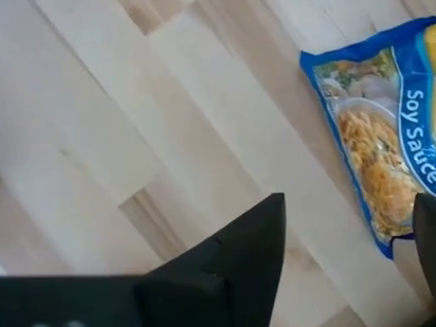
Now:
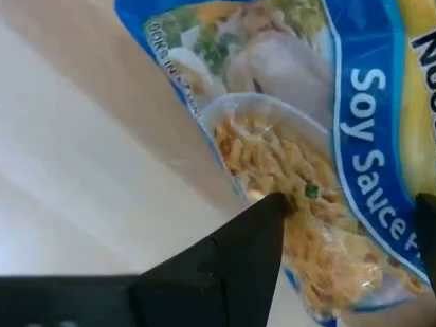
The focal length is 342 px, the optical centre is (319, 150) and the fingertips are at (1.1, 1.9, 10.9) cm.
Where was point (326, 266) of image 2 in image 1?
[389, 193]
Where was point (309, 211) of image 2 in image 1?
[383, 160]
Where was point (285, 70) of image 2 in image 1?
[376, 90]
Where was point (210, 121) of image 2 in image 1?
[338, 112]
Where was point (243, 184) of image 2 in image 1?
[349, 147]
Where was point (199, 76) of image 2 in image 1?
[337, 89]
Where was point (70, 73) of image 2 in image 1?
[268, 90]
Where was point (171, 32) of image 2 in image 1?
[325, 71]
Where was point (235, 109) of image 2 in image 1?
[351, 106]
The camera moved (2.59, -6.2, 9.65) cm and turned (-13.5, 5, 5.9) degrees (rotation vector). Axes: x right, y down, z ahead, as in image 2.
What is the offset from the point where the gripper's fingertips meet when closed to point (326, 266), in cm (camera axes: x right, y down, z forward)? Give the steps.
In image 1: (389, 193)
Lens distortion: small
With the camera's turn undone = (389, 193) rotated by (13.5, -5, -5.9) degrees = (358, 106)
Shift in y = 106 - 266 = -160 px
Pixels from centre = 106 - 150 = -44 px
Depth = (focal length * move down - pixels from centre * move ahead) / shift = (342 * (-6.2) - (-44) * 9.65) / (-160) = (-2120.4 - (-424.6)) / (-160) = -1695.8 / (-160) = 10.6 cm
Right of the camera = (x - centre x) * depth / focal length = (326 - 319) * 10.6 / 342 = 0.2 cm
Down from the camera = (y - centre y) * depth / focal length = (266 - 150) * 10.6 / 342 = 3.6 cm
Offset = (right, down, depth) - fingertips = (0.2, 3.6, 10.6) - (1.1, 1.9, 10.9) = (-0.9, 1.7, -0.3) cm
Between the fingers? maybe
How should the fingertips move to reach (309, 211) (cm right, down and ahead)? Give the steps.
In image 1: (383, 160)
Lens distortion: small
With the camera's turn undone = (383, 160) rotated by (13.5, -5, -5.9) degrees = (350, 74)
Shift in y = 74 - 211 = -137 px
Pixels from centre = 74 - 150 = -76 px
Depth = (focal length * move down - pixels from centre * move ahead) / shift = (342 * (-6.2) - (-76) * 9.65) / (-137) = (-2120.4 - (-733.4)) / (-137) = -1387 / (-137) = 10.1 cm
Right of the camera = (x - centre x) * depth / focal length = (309 - 319) * 10.1 / 342 = -0.3 cm
Down from the camera = (y - centre y) * depth / focal length = (211 - 150) * 10.1 / 342 = 1.8 cm
Offset = (right, down, depth) - fingertips = (-0.3, 1.8, 10.1) - (1.1, 1.9, 10.9) = (-1.4, -0.1, -0.8) cm
Between the fingers? yes
